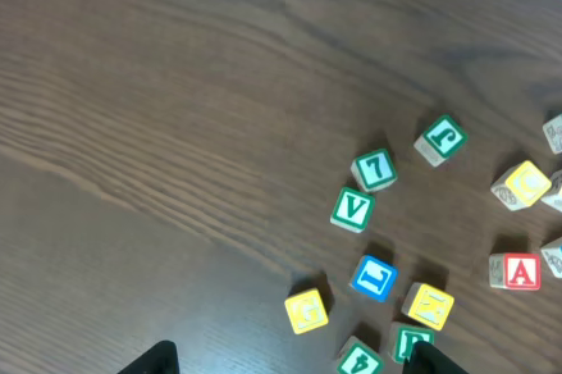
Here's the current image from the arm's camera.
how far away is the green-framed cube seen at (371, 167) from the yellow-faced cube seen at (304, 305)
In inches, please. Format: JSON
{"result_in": 5.2}

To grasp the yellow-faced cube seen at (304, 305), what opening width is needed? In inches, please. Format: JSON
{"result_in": 1.1}

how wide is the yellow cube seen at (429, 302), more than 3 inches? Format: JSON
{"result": false}

